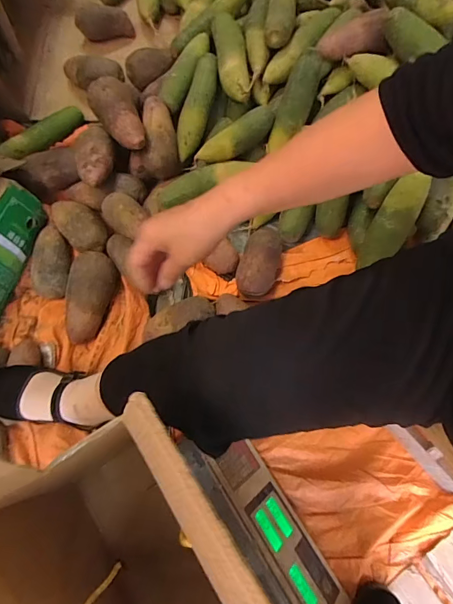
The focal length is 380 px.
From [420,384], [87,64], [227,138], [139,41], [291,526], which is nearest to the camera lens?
[420,384]

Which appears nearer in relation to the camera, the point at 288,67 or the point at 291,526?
the point at 291,526

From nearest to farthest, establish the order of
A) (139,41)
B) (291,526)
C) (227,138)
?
(291,526), (227,138), (139,41)

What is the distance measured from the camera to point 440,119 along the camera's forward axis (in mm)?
263

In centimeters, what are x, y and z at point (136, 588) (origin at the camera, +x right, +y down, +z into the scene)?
(-11.0, 34.9, 46.9)

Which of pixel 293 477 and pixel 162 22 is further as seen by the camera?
pixel 162 22

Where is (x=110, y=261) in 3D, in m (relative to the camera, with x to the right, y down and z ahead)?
(-0.214, -0.075, 0.697)

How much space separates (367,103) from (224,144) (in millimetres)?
434

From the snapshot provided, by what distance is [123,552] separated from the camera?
0.493m

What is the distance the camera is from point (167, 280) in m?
0.412

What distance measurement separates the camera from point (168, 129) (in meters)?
0.720

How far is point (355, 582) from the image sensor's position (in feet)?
1.914

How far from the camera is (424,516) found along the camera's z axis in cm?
60.1

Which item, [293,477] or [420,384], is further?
[293,477]

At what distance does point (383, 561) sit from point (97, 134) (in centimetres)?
86.5

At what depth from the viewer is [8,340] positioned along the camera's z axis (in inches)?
27.80

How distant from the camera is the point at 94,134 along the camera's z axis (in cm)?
68.4

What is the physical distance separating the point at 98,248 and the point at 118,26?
591 millimetres

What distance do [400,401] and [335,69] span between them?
2.127ft

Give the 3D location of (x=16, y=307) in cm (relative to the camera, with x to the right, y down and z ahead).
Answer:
(-40.4, 1.0, 73.1)

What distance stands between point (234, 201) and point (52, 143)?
63.9cm

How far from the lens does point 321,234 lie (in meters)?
0.748

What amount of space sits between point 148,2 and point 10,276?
75.0 cm
